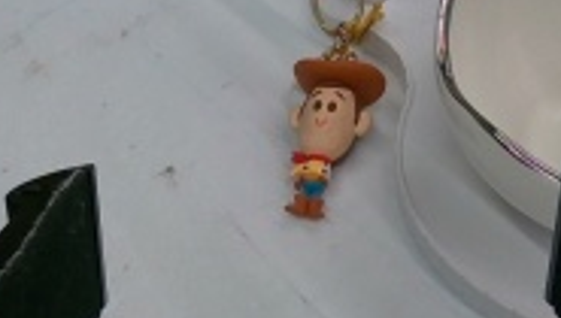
Q: Estimate how far from the lens the keychain @ 329,131 is.
A: 0.274 m
Q: Work out how far pixel 7,59 is from the camera's viewpoint.
A: 0.384 m
Q: How far is pixel 74,104 from where the picture was taken?
A: 0.346 m
